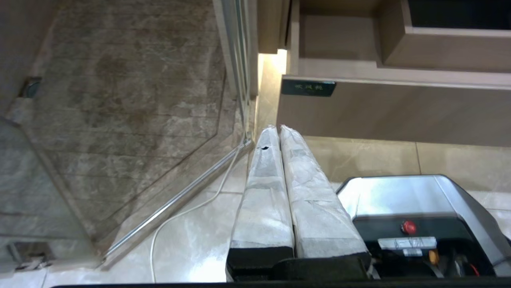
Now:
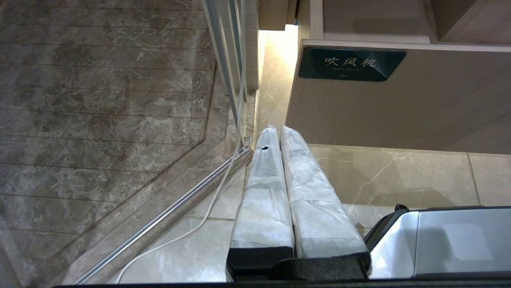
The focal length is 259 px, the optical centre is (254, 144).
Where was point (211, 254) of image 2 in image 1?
[223, 218]
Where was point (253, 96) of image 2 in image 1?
[254, 100]
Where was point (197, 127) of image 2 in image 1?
[211, 124]
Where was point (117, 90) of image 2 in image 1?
[148, 95]
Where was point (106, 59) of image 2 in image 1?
[138, 71]
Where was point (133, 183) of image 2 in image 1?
[164, 166]
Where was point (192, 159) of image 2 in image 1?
[207, 148]
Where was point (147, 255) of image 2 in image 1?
[176, 219]
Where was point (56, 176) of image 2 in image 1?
[105, 161]
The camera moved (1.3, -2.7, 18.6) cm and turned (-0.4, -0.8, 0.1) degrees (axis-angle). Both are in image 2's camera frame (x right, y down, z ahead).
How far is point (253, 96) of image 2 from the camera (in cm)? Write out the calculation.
Same point in image 1: (254, 100)
Lens distortion: small
Corrected for the turn = (254, 100) rotated by (0.4, 0.8, -0.1) degrees = (258, 98)
Disparity in x = 258 - 253 = 5 px, too small to triangulate
Estimated depth: about 62.3 cm
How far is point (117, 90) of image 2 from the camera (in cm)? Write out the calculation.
Same point in image 1: (148, 95)
Lens distortion: small
Corrected for the turn = (148, 95) rotated by (0.4, 0.8, -0.1) degrees = (152, 94)
Disparity in x = 152 - 117 = 35 px
Pixels from centre = 152 - 254 = -102 px
Depth = (focal length * move right - pixels from centre * move ahead) / disparity = (259 * 1.3 - (-102) * 18.6) / 35 = (336.7 - (-1897.2)) / 35 = 2233.9 / 35 = 63.8 cm
